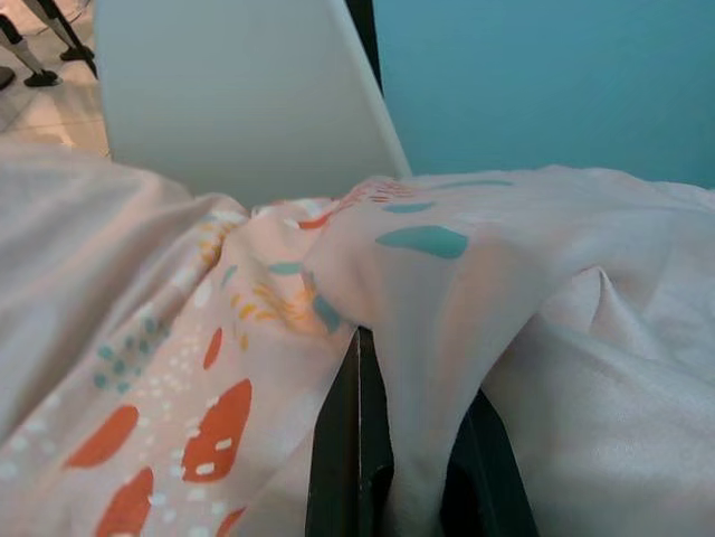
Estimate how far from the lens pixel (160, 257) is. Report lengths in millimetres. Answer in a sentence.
From the viewpoint of this photo, pixel (160, 257) is 220 millimetres away.
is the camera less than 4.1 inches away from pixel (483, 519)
yes
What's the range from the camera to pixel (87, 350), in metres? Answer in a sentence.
From where the picture was taken, pixel (87, 350) is about 0.175 metres away.
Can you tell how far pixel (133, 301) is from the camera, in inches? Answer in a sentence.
Seen from the camera, pixel (133, 301) lies at a depth of 7.7 inches.
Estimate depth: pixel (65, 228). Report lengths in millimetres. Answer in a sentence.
The camera is separated from pixel (65, 228) by 222 millimetres.
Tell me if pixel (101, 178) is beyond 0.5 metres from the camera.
no
